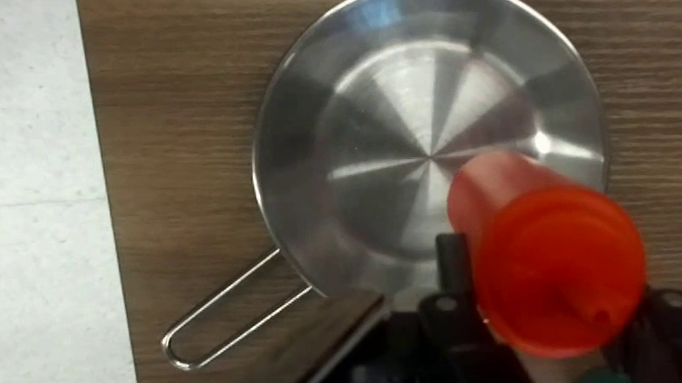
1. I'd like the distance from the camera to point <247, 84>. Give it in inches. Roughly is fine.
around 11 inches
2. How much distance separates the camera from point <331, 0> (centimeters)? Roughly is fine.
around 25 centimeters
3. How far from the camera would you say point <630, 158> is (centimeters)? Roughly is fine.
around 25 centimeters
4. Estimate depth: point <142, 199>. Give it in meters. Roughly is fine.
around 0.28 meters
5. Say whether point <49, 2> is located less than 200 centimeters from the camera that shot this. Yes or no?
yes
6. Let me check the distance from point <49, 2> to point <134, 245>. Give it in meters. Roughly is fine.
around 0.84 meters
